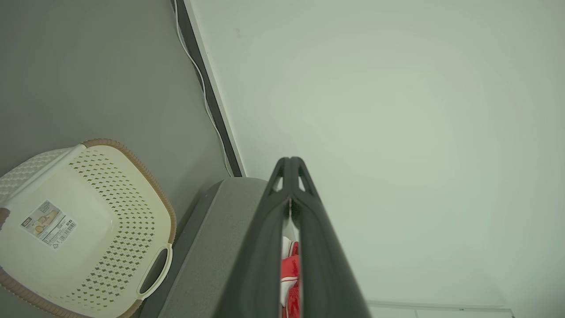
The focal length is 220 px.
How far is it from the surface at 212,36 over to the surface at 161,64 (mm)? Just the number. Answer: 202
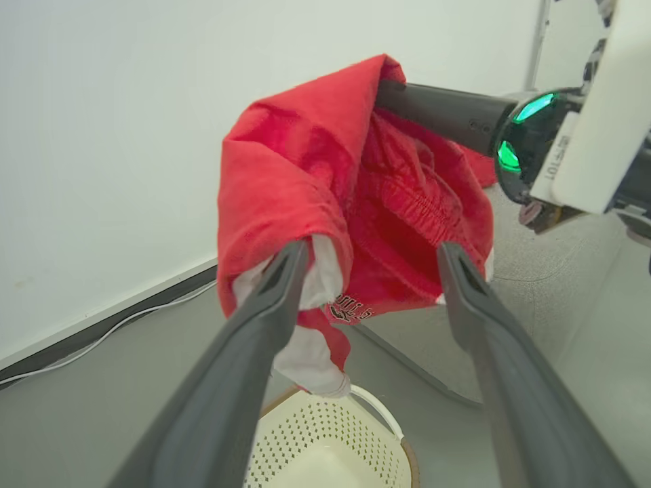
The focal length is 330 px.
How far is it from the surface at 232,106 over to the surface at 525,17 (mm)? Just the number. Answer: 1491
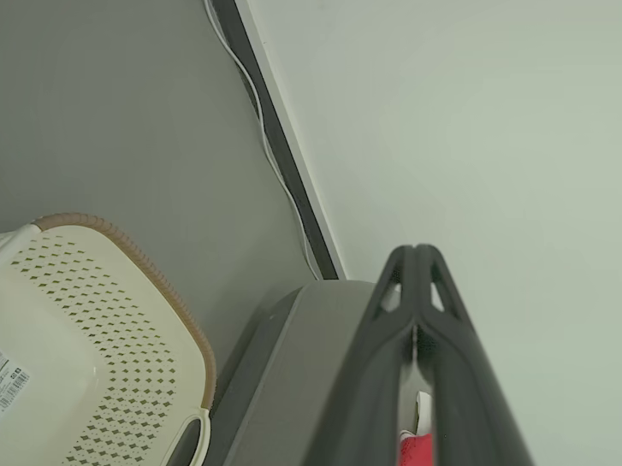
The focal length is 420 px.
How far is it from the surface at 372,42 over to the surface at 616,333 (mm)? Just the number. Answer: 868
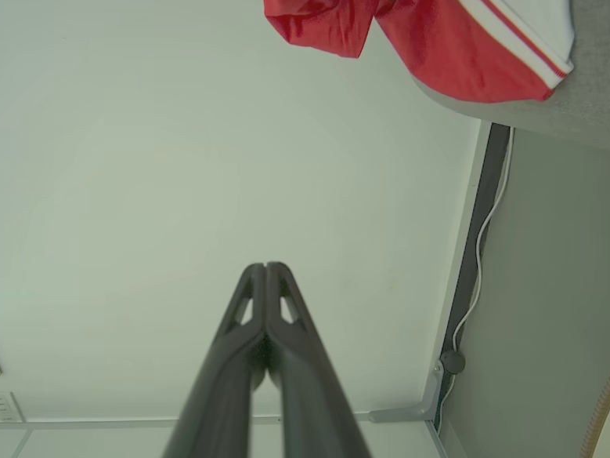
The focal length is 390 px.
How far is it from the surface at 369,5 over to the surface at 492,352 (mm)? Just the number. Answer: 764
